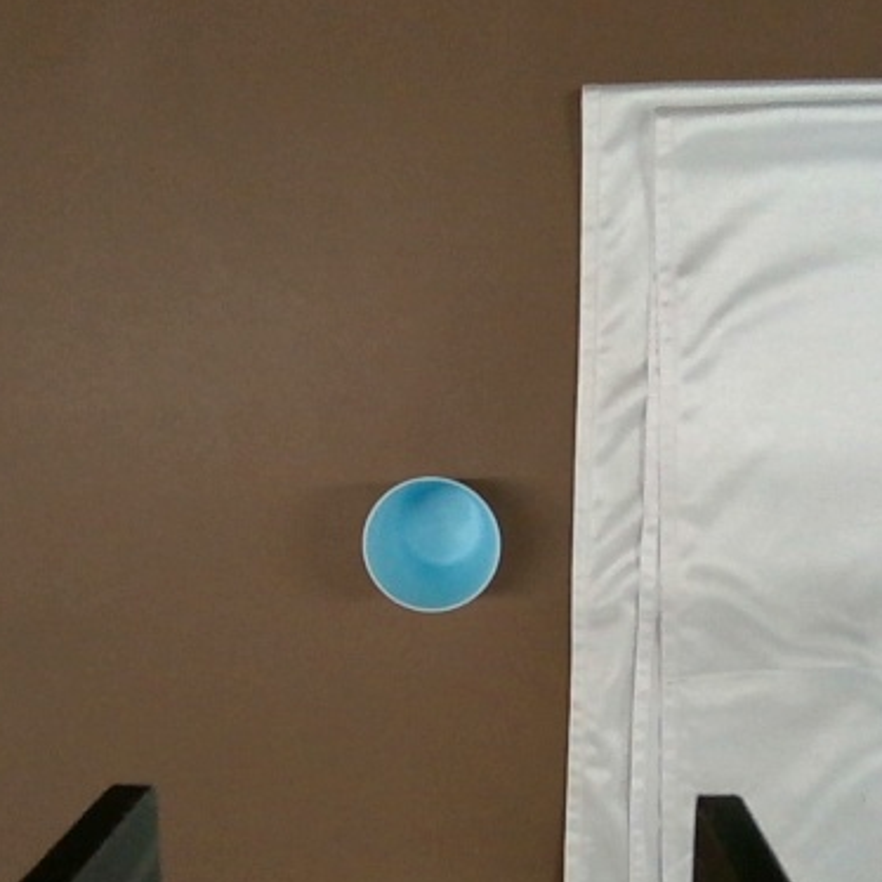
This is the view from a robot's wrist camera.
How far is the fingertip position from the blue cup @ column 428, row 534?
approximately 42.3 cm
